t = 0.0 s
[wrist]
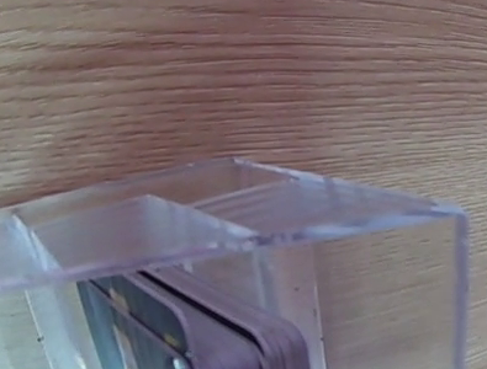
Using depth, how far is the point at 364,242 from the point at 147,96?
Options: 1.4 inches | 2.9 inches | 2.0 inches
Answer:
2.9 inches
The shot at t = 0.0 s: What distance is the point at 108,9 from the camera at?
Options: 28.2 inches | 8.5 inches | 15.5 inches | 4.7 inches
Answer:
4.7 inches
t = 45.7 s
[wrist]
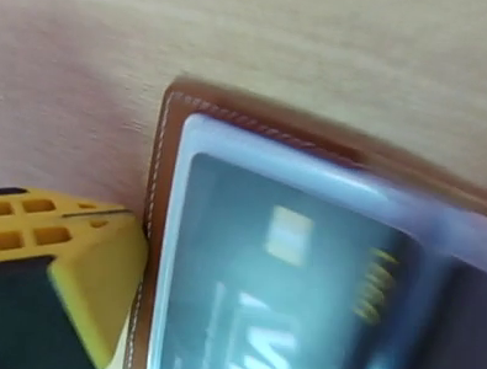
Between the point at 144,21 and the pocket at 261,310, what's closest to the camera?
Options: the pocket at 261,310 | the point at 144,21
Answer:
the pocket at 261,310
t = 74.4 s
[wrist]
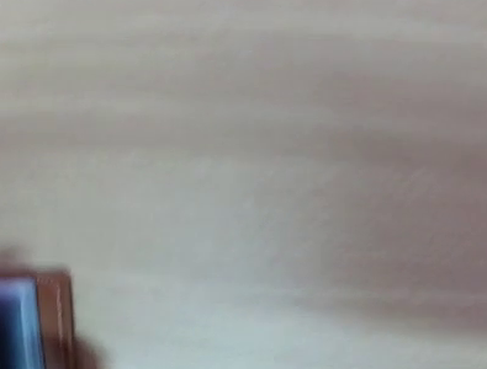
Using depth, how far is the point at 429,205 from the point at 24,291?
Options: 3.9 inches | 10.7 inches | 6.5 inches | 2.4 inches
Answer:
6.5 inches
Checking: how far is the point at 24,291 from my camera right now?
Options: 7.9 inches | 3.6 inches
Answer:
7.9 inches
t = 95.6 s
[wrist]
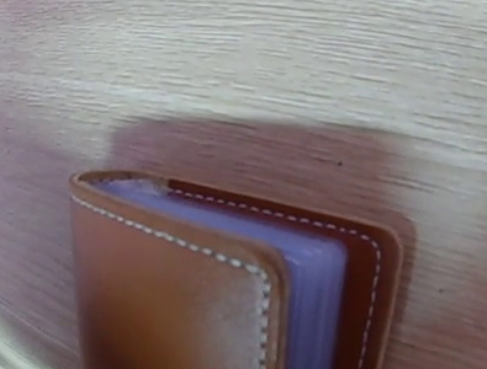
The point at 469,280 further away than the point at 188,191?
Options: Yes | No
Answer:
No
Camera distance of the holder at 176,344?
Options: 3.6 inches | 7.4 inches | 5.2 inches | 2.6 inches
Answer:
3.6 inches
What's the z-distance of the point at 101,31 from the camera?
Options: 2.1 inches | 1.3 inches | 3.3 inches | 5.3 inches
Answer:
5.3 inches
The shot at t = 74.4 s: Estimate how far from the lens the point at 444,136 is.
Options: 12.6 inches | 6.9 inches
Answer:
6.9 inches
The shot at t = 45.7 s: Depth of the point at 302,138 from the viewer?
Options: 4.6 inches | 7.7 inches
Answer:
4.6 inches
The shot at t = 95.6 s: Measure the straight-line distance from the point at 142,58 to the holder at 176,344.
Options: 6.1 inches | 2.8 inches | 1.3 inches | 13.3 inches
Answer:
2.8 inches
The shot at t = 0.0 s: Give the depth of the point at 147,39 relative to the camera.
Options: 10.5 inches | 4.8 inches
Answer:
4.8 inches
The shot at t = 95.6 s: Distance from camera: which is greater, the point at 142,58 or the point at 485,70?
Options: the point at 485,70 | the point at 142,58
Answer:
the point at 142,58
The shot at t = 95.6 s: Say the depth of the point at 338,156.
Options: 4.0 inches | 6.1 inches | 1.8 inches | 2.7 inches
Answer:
4.0 inches
